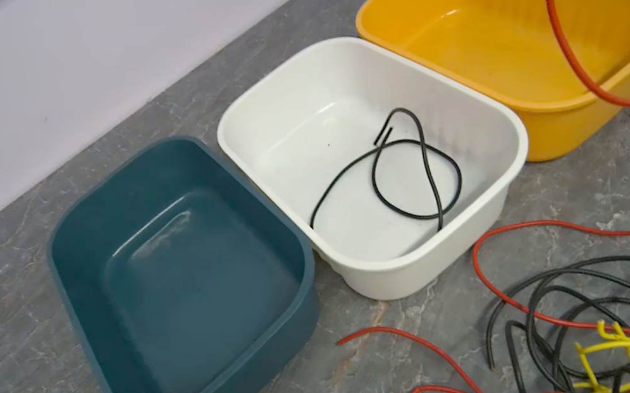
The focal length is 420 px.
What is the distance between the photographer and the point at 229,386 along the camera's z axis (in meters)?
0.25

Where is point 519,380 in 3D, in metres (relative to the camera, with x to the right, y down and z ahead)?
(0.127, 0.108, 0.260)

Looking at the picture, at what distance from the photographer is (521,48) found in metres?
0.45

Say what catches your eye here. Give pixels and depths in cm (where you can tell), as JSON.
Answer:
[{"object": "black cable", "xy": [431, 176]}, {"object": "white tub", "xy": [370, 280], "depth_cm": 28.5}]

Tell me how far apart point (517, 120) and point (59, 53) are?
0.53 metres

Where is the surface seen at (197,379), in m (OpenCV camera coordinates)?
(-0.092, 0.134, 0.314)

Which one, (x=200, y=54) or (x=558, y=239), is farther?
(x=200, y=54)

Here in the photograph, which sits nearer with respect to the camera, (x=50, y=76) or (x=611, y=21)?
(x=611, y=21)

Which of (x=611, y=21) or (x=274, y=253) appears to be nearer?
(x=274, y=253)

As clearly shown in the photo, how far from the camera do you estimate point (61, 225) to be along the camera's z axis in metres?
0.38

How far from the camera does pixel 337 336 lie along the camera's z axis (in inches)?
12.27

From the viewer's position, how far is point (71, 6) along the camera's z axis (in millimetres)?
538

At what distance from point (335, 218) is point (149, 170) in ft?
0.62

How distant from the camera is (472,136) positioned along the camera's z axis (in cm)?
35.9

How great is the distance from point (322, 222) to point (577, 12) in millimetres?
291

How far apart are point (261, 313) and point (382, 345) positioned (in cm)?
10.0

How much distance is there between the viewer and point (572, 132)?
0.33 metres

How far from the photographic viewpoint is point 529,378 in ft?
0.86
